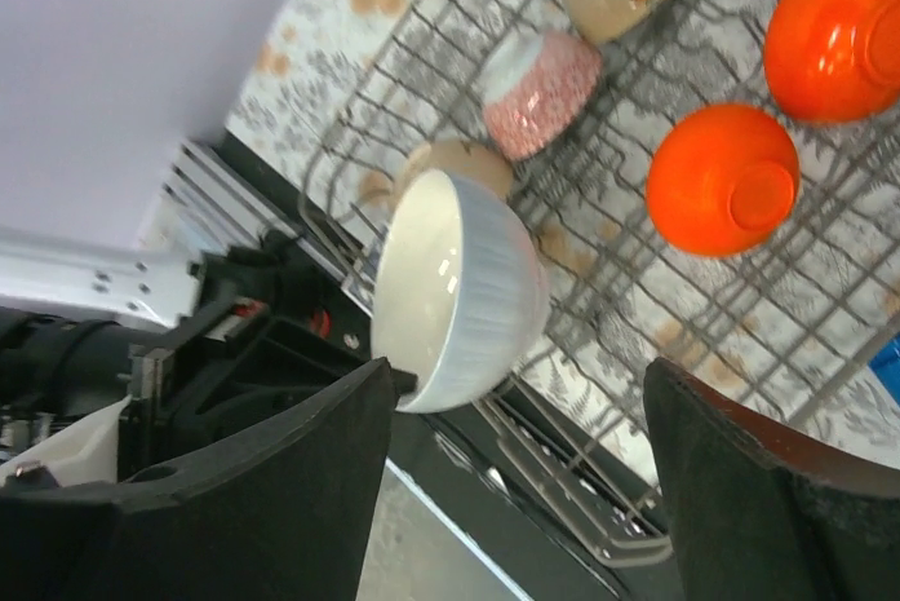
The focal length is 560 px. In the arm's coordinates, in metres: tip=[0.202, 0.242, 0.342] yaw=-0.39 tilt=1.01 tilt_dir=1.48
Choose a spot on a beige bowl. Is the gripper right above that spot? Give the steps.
Beige bowl: pixel (464, 158)
Spot straight below the gripper: (698, 342)
Gap right in the image ~ -0.166 m
Gap up in the image ~ 0.150 m
Image right, in the arm's axes = (cos(yaw), sin(yaw)) = (cos(-0.39), sin(-0.39)) = (0.925, -0.380)
Image up, in the arm's axes = (-sin(yaw), cos(yaw)) = (0.380, 0.925)
Move = gap right * image right + gap up * image up = -0.166 * (0.925, -0.380) + 0.150 * (0.380, 0.925) = (-0.097, 0.202) m
New position = tip + move = (0.202, 0.242) + (-0.097, 0.202) = (0.105, 0.444) m
Distance to move = sqrt((-0.097)**2 + 0.202**2) = 0.224 m
Lined up (within 0.02 m)? 0.224 >= 0.02, so no
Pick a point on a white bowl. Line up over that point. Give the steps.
White bowl: pixel (460, 306)
Spot straight below the gripper: (698, 342)
Gap right in the image ~ -0.052 m
Gap up in the image ~ 0.020 m
Image right, in the arm's axes = (cos(yaw), sin(yaw)) = (cos(-0.39), sin(-0.39)) = (0.925, -0.380)
Image up, in the arm's axes = (-sin(yaw), cos(yaw)) = (0.380, 0.925)
Move = gap right * image right + gap up * image up = -0.052 * (0.925, -0.380) + 0.020 * (0.380, 0.925) = (-0.040, 0.038) m
New position = tip + move = (0.202, 0.242) + (-0.040, 0.038) = (0.162, 0.280) m
Distance to move = sqrt((-0.040)**2 + 0.038**2) = 0.055 m
Lined up before moving (within 0.02 m)? 0.055 >= 0.02, so no
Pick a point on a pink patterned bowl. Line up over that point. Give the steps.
Pink patterned bowl: pixel (544, 67)
Spot straight below the gripper: (698, 342)
Gap right in the image ~ -0.092 m
Gap up in the image ~ 0.208 m
Image right, in the arm's axes = (cos(yaw), sin(yaw)) = (cos(-0.39), sin(-0.39)) = (0.925, -0.380)
Image up, in the arm's axes = (-sin(yaw), cos(yaw)) = (0.380, 0.925)
Move = gap right * image right + gap up * image up = -0.092 * (0.925, -0.380) + 0.208 * (0.380, 0.925) = (-0.006, 0.227) m
New position = tip + move = (0.202, 0.242) + (-0.006, 0.227) = (0.196, 0.469) m
Distance to move = sqrt((-0.006)**2 + 0.227**2) = 0.227 m
Lined up before moving (within 0.02 m)? 0.227 >= 0.02, so no
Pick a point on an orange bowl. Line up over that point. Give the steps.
Orange bowl: pixel (722, 181)
Spot straight below the gripper: (698, 342)
Gap right in the image ~ 0.032 m
Gap up in the image ~ 0.105 m
Image right, in the arm's axes = (cos(yaw), sin(yaw)) = (cos(-0.39), sin(-0.39)) = (0.925, -0.380)
Image up, in the arm's axes = (-sin(yaw), cos(yaw)) = (0.380, 0.925)
Move = gap right * image right + gap up * image up = 0.032 * (0.925, -0.380) + 0.105 * (0.380, 0.925) = (0.070, 0.085) m
New position = tip + move = (0.202, 0.242) + (0.070, 0.085) = (0.272, 0.327) m
Distance to move = sqrt(0.070**2 + 0.085**2) = 0.110 m
Lined up before moving (within 0.02 m)? 0.110 >= 0.02, so no
